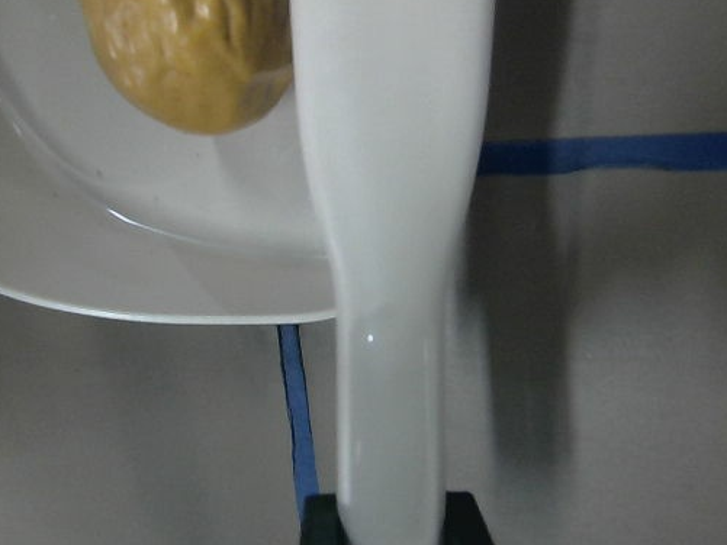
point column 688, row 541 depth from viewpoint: 0.211 m
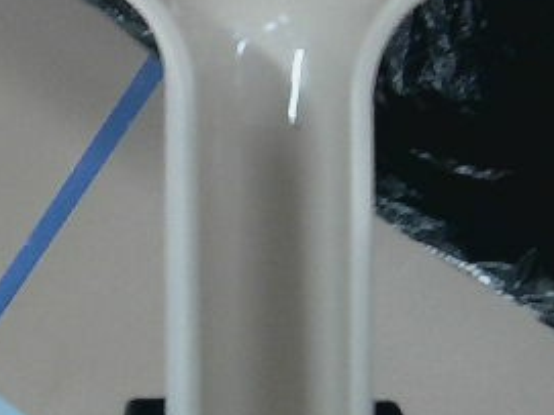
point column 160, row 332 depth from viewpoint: 0.409 m
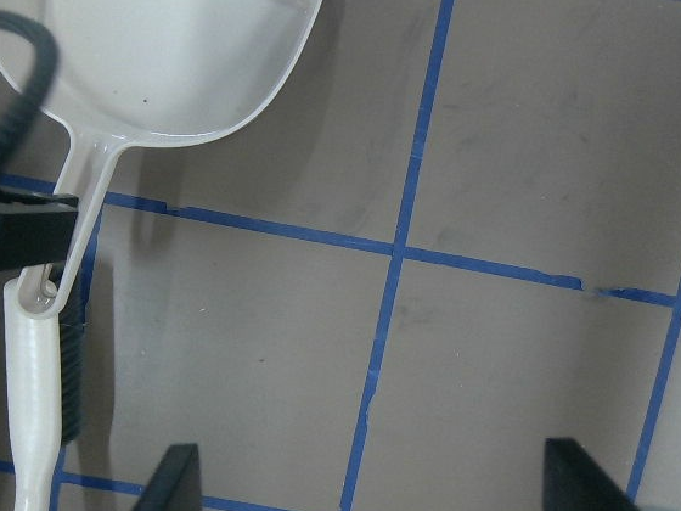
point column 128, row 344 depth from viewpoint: 0.458 m
